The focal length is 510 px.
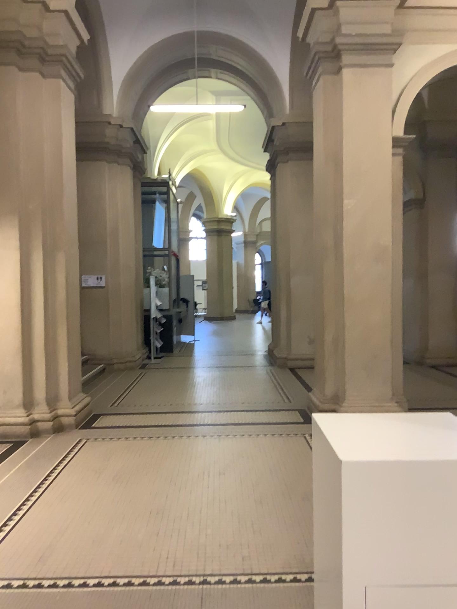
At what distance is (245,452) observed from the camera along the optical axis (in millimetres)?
4695

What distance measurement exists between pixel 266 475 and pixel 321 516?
2175 mm

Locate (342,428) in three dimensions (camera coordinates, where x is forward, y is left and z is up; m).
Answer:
(1.97, -0.45, -0.51)

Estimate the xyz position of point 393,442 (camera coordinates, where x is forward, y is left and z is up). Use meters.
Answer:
(1.83, -0.60, -0.52)

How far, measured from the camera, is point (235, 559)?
292 cm

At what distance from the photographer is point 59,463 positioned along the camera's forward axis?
4484 millimetres

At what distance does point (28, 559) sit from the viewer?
2928mm

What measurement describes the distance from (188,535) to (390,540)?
1.90 metres

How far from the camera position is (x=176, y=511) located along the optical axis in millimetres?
3541

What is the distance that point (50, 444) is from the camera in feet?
16.4

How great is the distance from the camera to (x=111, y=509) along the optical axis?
3586mm

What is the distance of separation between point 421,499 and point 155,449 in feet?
11.7

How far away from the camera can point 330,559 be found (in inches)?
76.5

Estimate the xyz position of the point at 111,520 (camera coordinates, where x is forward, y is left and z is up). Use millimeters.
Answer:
(3408, 780, -1505)

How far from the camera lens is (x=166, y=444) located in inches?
196
